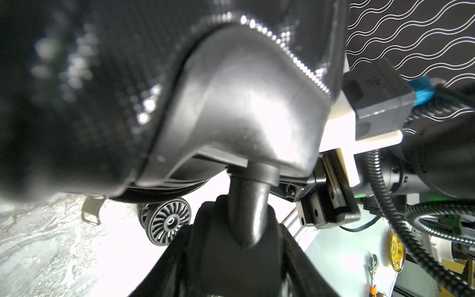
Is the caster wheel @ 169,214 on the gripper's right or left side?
left
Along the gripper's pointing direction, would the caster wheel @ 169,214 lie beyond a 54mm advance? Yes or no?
yes
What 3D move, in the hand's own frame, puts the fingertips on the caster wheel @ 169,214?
left: 86mm, down: 86mm, forward: 91mm
